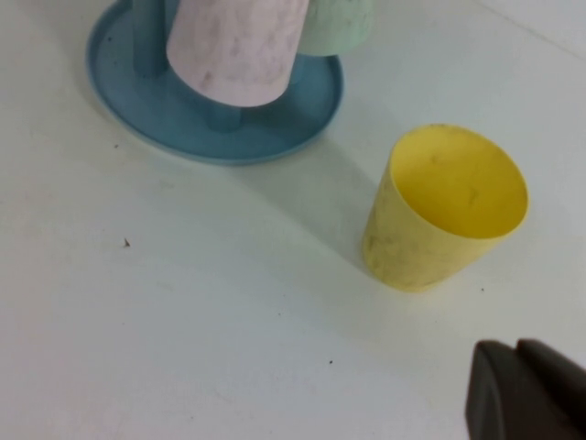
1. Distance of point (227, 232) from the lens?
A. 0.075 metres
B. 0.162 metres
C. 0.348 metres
C. 0.348 metres
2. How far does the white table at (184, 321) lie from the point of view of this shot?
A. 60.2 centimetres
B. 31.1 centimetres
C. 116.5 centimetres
B. 31.1 centimetres
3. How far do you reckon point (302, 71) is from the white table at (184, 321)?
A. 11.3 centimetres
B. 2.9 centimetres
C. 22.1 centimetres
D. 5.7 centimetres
C. 22.1 centimetres
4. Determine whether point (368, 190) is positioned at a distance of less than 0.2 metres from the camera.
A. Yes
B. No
B. No
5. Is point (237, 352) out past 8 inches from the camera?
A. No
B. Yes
B. Yes
